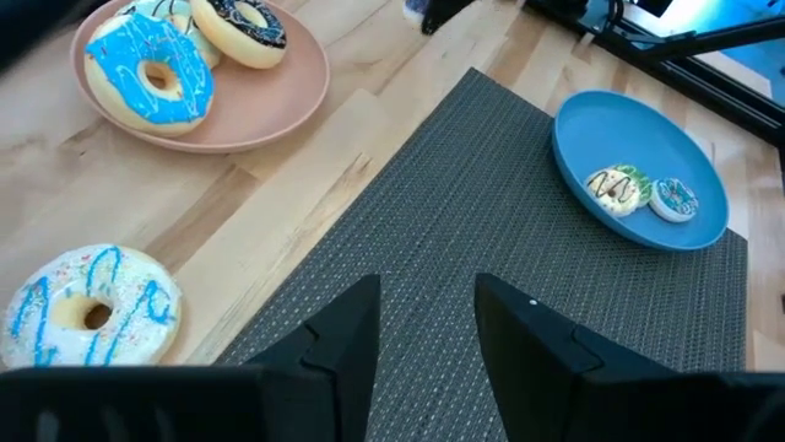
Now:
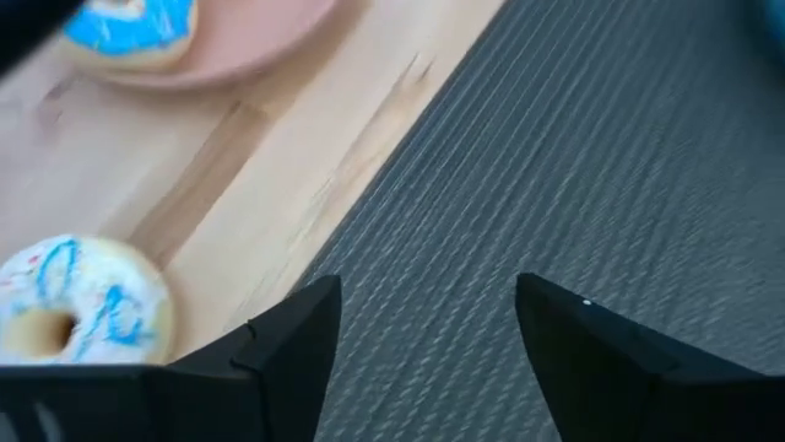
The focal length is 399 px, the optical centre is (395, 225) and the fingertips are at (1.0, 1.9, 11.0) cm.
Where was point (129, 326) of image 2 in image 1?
[161, 310]
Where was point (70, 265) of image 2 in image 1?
[117, 264]
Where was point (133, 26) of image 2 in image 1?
[173, 105]
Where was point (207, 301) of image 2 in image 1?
[202, 302]
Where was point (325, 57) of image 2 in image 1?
[297, 146]
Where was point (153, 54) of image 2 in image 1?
[181, 126]
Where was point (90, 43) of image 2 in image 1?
[142, 112]
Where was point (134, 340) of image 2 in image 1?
[163, 320]
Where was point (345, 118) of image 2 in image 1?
[311, 188]
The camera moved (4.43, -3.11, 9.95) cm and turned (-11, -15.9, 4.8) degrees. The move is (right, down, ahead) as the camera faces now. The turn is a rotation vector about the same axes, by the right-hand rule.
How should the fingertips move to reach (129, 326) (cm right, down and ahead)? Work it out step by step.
Same point in image 1: (161, 310)
Lens distortion: small
Without the rotation = (161, 310) rotated by (11, 15.9, -4.8) degrees = (299, 239)
Parallax in x = 299 - 129 = 170 px
Pixels from centre = 299 - 395 = -96 px
Depth = (focal length × move right - pixels from centre × move ahead) / parallax = (399 × 4.43 - (-96) × 9.95) / 170 = (1767.57 - (-955.2)) / 170 = 2722.77 / 170 = 16.0 cm
Right of the camera = (x - centre x) × depth / focal length = (129 - 395) × 16.0 / 399 = -10.7 cm
Down from the camera = (y - centre y) × depth / focal length = (326 - 225) × 16.0 / 399 = 4.1 cm
From the fingertips = (right, down, depth) - fingertips = (-10.7, 4.1, 16.0) - (1.0, 1.9, 11.0) = (-11.7, 2.2, 5.0) cm
Between the fingers? no
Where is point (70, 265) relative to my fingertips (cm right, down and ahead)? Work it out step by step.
Same point in image 1: (117, 264)
Lens distortion: small
Without the rotation = (117, 264) rotated by (11, 15.9, -4.8) degrees = (259, 202)
Parallax in x = 259 - 70 = 189 px
Pixels from centre = 259 - 395 = -136 px
Depth = (focal length × move right - pixels from centre × move ahead) / parallax = (399 × 4.43 - (-136) × 9.95) / 189 = (1767.57 - (-1353.2)) / 189 = 3120.77 / 189 = 16.5 cm
Right of the camera ≈ -13.6 cm
Down from the camera ≈ 1.7 cm
From the fingertips = (right, down, depth) - fingertips = (-13.6, 1.7, 16.5) - (1.0, 1.9, 11.0) = (-14.6, -0.2, 5.5) cm
Between the fingers? no
